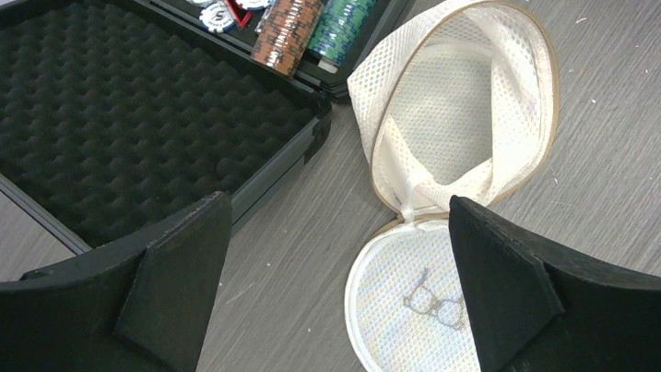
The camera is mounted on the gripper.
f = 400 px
A card covers exactly one half of the image, right or left. Which half must it be if the part of the laundry bag @ <453, 85> is hidden? right
If I push the black case @ <124, 117> from its right side, will it move toward the centre or away from the centre of the photo? away from the centre
